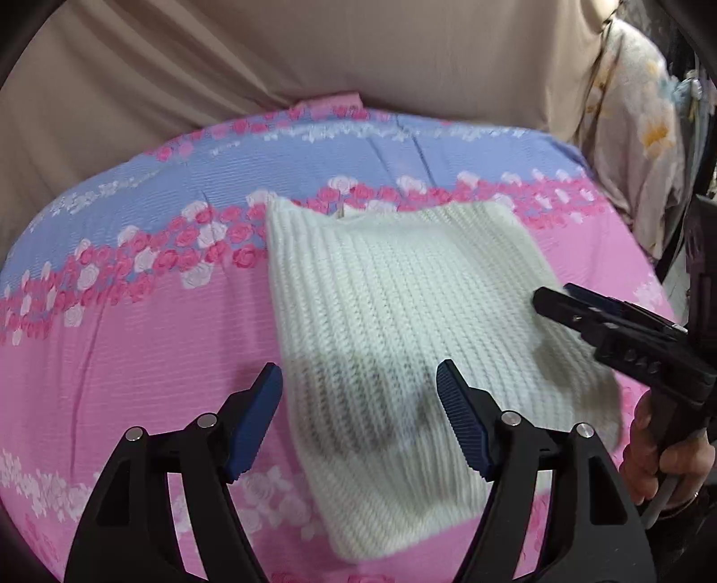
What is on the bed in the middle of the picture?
A cream ribbed knit garment
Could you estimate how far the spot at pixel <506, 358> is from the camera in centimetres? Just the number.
14.4
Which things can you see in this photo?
Knit garment, floral sheet, black grippers, a hand, beige covering, hanging floral fabric
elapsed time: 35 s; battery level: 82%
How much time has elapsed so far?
So far, 35 seconds have elapsed.
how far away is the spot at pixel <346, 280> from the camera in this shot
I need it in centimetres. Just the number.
16.7
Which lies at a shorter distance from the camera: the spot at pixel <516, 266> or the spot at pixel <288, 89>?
spot at pixel <516, 266>
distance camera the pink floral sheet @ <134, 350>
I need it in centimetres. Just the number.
19.0
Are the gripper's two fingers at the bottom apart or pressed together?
The two fingers are apart, with a wide gap between them.
